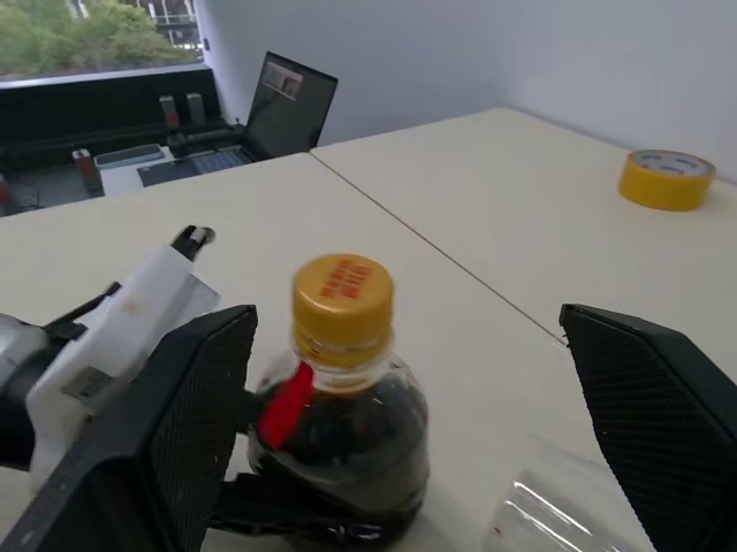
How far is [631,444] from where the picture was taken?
0.08 m

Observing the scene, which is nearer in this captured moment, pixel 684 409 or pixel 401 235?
pixel 684 409

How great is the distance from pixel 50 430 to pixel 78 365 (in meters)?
0.03

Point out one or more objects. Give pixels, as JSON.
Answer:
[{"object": "wine glass", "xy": [554, 507]}]

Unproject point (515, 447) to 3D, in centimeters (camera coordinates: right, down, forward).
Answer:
(9.2, 10.2, 26.5)

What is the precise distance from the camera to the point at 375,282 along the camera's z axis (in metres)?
0.13

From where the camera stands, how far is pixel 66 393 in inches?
5.01

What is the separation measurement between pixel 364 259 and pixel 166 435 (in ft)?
0.29

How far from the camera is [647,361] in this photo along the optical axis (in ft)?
0.24

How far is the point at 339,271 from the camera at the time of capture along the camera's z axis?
5.22 inches

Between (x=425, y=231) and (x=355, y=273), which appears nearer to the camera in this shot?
(x=355, y=273)

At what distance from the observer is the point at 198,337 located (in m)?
0.08

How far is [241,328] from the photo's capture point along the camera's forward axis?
0.09 m

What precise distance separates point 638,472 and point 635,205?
0.53 meters

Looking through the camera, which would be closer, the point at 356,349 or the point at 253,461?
the point at 356,349

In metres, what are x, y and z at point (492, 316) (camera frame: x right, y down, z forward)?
(0.106, 0.034, 0.362)

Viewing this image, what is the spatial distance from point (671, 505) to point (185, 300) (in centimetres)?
13.1

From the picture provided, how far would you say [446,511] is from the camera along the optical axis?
0.24 metres
